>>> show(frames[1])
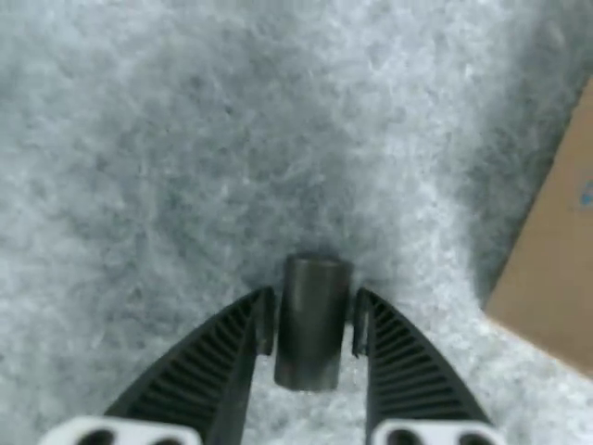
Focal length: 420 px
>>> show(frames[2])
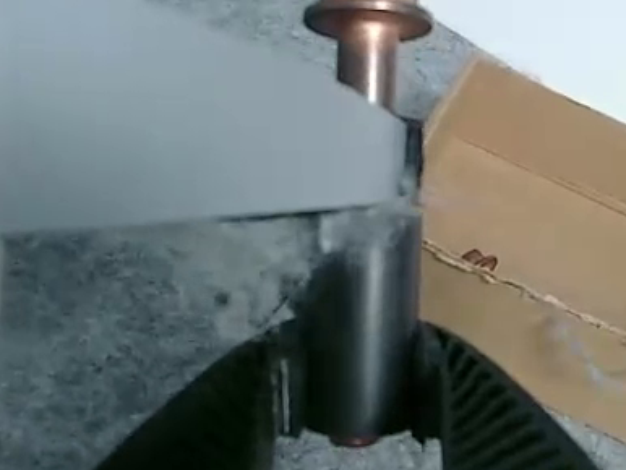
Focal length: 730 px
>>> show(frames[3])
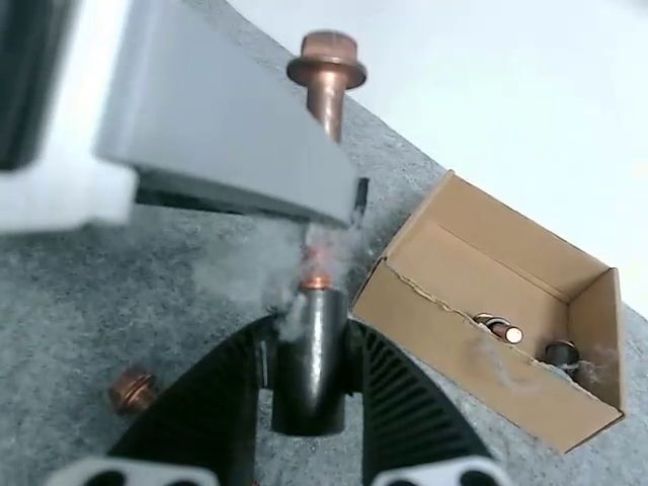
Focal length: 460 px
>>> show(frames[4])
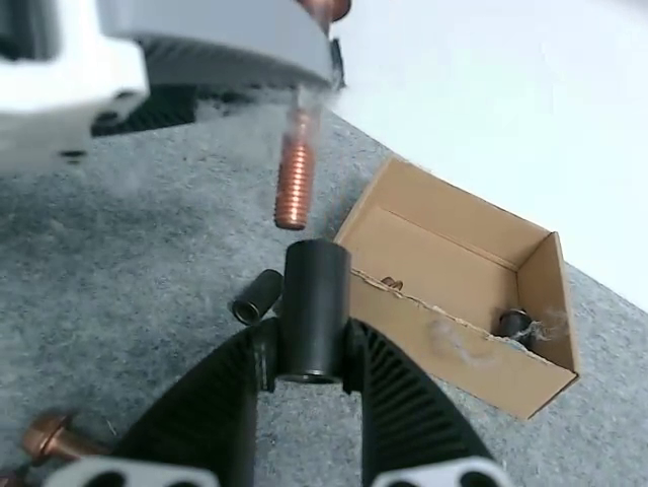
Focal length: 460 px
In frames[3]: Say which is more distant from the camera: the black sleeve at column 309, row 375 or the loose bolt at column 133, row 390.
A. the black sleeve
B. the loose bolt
B
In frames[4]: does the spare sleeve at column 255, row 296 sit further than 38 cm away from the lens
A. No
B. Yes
A
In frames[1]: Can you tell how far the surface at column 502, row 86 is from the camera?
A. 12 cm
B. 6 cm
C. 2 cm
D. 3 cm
A
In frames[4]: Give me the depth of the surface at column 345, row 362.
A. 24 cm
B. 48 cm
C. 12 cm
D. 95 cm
C
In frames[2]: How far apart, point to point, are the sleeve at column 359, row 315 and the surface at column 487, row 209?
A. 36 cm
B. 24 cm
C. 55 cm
B
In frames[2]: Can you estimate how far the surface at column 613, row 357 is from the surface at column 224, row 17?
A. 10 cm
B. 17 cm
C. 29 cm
C
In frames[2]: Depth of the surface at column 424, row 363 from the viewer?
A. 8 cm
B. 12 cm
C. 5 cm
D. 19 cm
B
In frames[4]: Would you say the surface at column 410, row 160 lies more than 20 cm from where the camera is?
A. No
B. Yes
B
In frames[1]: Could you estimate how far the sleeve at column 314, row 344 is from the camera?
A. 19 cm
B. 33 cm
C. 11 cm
C
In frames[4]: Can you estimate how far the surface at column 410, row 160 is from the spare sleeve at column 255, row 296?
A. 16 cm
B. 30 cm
B
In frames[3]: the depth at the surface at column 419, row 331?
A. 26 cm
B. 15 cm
A
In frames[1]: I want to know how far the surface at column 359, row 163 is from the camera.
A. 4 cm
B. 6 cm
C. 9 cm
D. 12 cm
D
